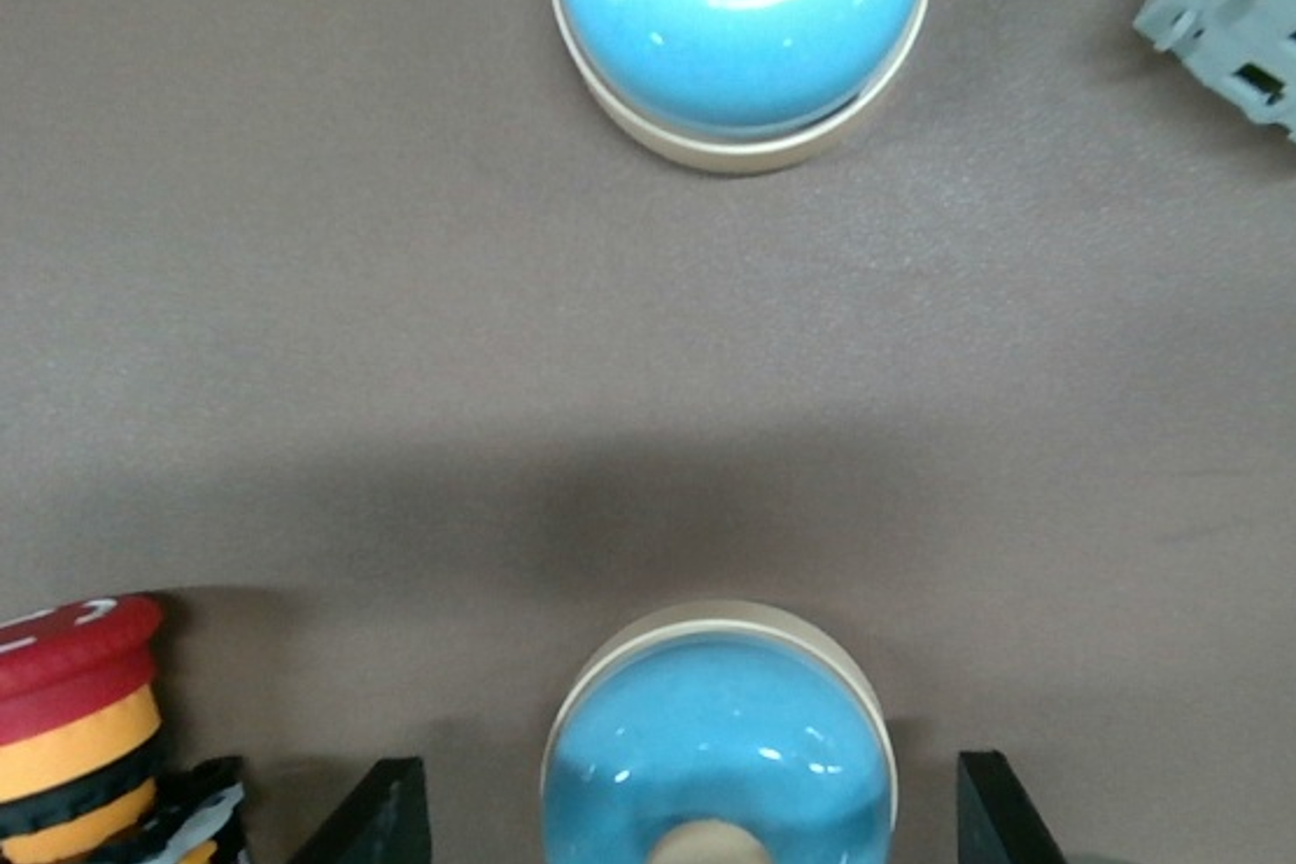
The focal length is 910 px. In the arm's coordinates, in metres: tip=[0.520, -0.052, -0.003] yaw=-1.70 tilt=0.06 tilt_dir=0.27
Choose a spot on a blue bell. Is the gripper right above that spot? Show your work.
Blue bell: pixel (716, 813)
Spot straight below the gripper: (691, 771)
Error right in the image ≈ 0.006 m
Error up in the image ≈ 0.006 m (measured in the arm's xy plane; from this camera angle, the point appears below the landing spot)
Image right, in the arm's axes = (cos(yaw), sin(yaw)) = (cos(-1.70), sin(-1.70)) = (-0.129, -0.992)
Image up, in the arm's axes = (-sin(yaw), cos(yaw)) = (0.992, -0.129)
Move = error right · image right + error up · image up = 0.006 · (-0.129, -0.992) + 0.006 · (0.992, -0.129) = (0.005, -0.007) m
Goal = tip + move = (0.520, -0.052) + (0.005, -0.007) = (0.525, -0.059) m
Length of the move = √(0.005² + (-0.007)²) = 0.009 m
Lined up (within 0.02 m)? 0.009 < 0.02, so yes
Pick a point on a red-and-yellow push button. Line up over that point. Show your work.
Red-and-yellow push button: pixel (82, 730)
Spot straight below the gripper: (691, 771)
Error right in the image ≈ -0.096 m
Error up in the image ≈ 0.016 m
Image right, in the arm's axes = (cos(yaw), sin(yaw)) = (cos(-1.70), sin(-1.70)) = (-0.129, -0.992)
Image up, in the arm's axes = (-sin(yaw), cos(yaw)) = (0.992, -0.129)
Move = error right · image right + error up · image up = -0.096 · (-0.129, -0.992) + 0.016 · (0.992, -0.129) = (0.028, 0.093) m
Goal = tip + move = (0.520, -0.052) + (0.028, 0.093) = (0.548, 0.041) m
Length of the move = √(0.028² + 0.093²) = 0.097 m
Lined up before moving (within 0.02 m)? 0.097 ≥ 0.02, so no
